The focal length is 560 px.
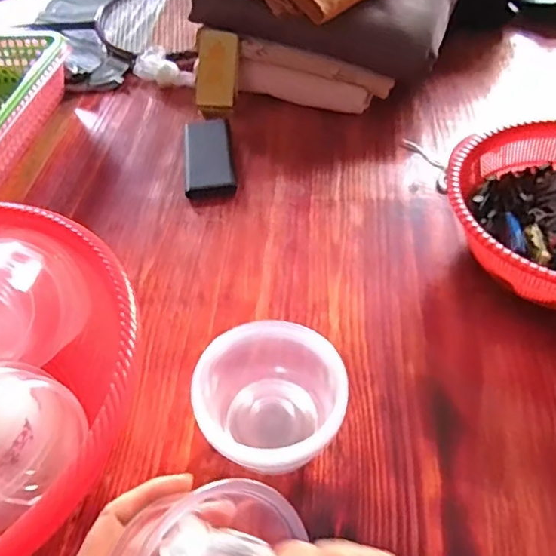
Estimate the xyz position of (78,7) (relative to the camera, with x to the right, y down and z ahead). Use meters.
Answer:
(-0.384, -0.521, 1.046)

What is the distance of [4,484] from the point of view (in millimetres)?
392

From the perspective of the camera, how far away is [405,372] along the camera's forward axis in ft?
1.70

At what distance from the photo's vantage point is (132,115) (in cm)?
82.2

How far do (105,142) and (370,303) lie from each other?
451 millimetres

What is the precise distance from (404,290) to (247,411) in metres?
0.21

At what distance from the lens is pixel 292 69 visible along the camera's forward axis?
0.78 m

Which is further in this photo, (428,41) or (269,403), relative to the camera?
(428,41)

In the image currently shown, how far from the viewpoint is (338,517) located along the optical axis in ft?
1.43

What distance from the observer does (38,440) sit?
411 mm

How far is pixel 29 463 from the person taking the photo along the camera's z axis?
1.324ft

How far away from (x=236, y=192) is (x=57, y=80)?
1.187 ft

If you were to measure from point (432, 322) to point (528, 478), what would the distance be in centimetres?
15.7

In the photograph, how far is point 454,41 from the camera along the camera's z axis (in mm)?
902

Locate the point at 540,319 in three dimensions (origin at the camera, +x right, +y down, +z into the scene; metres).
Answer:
(0.251, 0.039, 0.550)

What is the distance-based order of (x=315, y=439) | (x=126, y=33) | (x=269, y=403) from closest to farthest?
1. (x=315, y=439)
2. (x=269, y=403)
3. (x=126, y=33)

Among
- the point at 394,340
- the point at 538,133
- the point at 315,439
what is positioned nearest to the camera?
the point at 315,439

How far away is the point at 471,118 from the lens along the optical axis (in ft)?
2.57

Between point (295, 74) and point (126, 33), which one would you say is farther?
point (126, 33)

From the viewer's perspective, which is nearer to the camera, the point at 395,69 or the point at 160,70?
the point at 395,69

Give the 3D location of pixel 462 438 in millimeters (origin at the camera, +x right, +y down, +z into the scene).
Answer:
(152, 133, 476)

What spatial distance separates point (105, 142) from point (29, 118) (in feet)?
0.35
